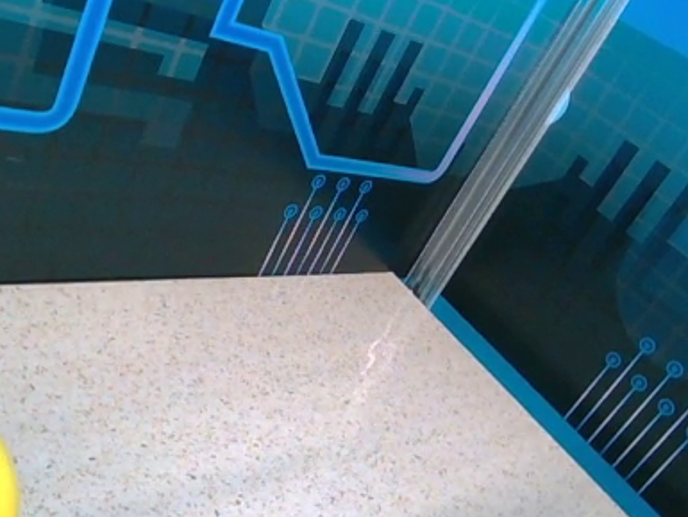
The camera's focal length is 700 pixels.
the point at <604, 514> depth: 707 mm
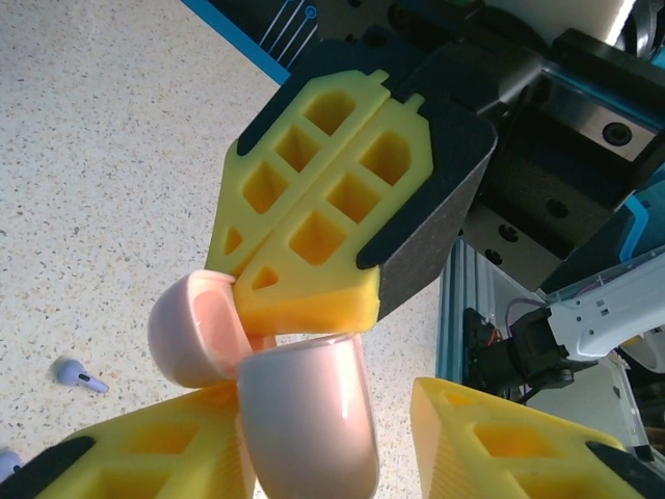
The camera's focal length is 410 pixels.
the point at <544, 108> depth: 98 mm
